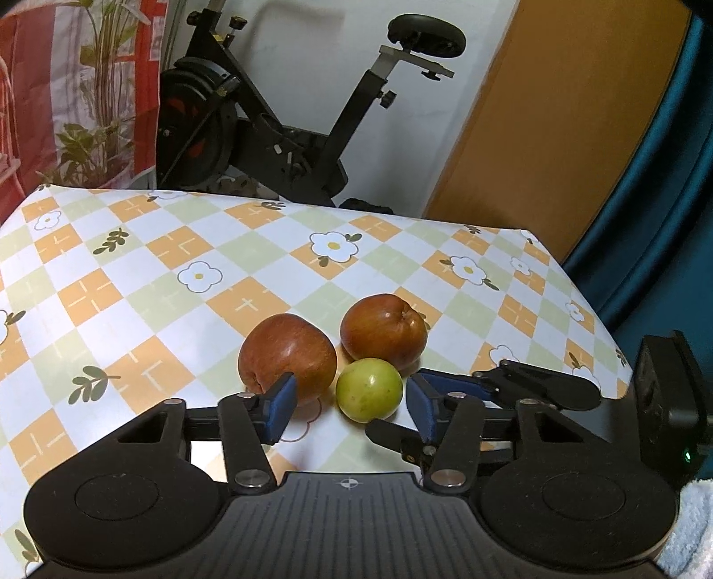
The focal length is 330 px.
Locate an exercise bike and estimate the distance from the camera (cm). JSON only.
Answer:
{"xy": [268, 134], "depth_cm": 71.2}

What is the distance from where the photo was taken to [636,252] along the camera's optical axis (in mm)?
459

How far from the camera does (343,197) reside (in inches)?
48.07

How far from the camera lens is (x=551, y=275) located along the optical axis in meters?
0.47

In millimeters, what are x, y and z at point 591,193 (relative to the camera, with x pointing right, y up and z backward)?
(439, 200, -482)

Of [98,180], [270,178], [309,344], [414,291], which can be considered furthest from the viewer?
[270,178]

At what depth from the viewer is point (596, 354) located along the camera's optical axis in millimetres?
371

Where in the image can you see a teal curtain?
(660,214)

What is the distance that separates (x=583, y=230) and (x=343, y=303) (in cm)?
53.3

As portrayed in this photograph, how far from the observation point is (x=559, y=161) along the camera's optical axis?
1.528 feet

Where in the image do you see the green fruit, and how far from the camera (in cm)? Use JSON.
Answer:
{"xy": [369, 390], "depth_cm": 21.0}

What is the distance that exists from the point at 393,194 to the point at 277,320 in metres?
1.08

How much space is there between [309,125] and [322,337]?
115.3 centimetres

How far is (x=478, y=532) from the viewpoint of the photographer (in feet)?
0.14

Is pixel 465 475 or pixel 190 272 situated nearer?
pixel 465 475

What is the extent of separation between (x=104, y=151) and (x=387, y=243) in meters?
0.82

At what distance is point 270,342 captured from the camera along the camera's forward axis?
0.19 m

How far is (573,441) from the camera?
6.8 cm

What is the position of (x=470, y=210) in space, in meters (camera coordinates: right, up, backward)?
(0.215, 0.169, -0.579)

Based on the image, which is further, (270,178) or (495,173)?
(270,178)
